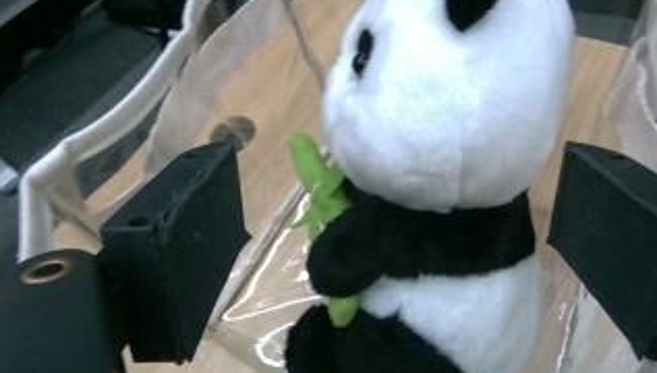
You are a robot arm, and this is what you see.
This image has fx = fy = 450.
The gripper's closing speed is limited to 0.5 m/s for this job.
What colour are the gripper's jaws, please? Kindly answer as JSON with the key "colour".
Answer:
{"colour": "black"}
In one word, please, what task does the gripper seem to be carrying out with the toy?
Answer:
Grasping
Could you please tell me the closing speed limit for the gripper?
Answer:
0.5 m/s
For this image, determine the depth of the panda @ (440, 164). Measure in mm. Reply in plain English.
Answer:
157 millimeters.
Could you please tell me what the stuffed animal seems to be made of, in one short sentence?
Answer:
It seems to be made of soft plush fabric.
